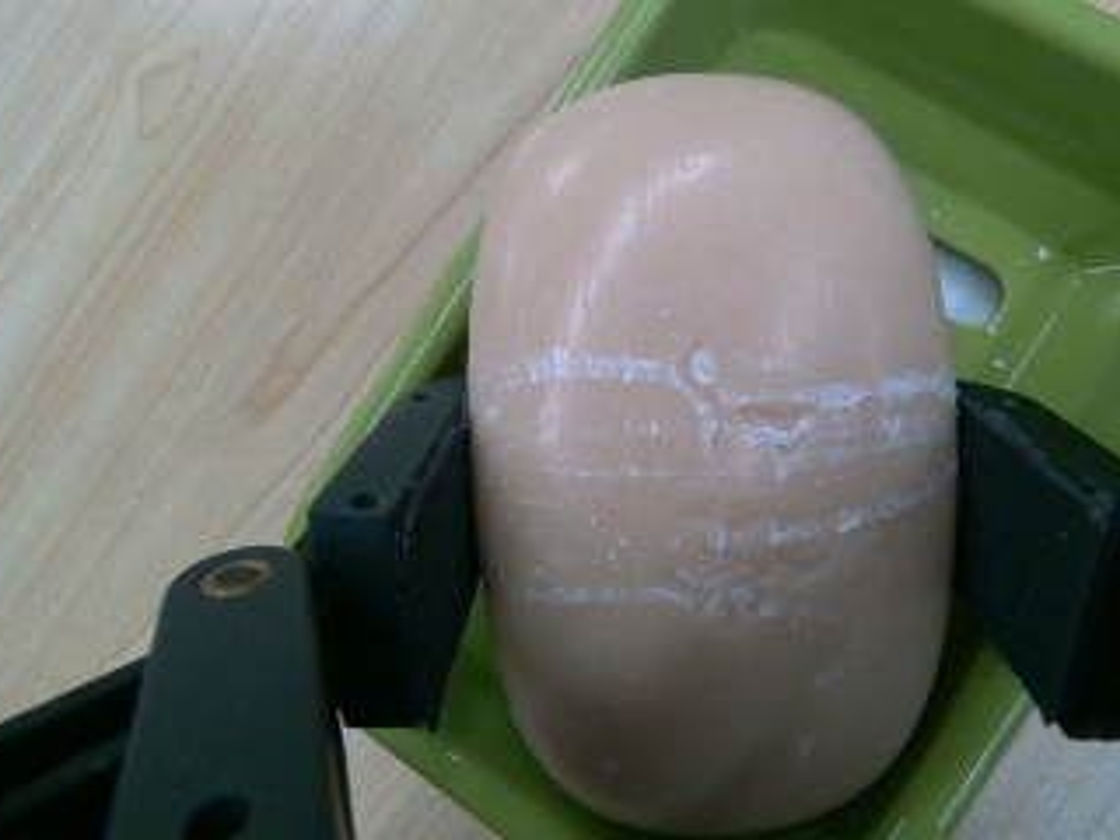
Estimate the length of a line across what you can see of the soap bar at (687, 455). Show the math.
True span ≈ 4.9 cm
Endpoints: (472, 469), (954, 438)
Apparent span = sqrt((954 - 472)^2 + (469 - 438)^2) = 483 px
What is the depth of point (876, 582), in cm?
7.4
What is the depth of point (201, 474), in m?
0.149
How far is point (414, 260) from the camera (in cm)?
14.5
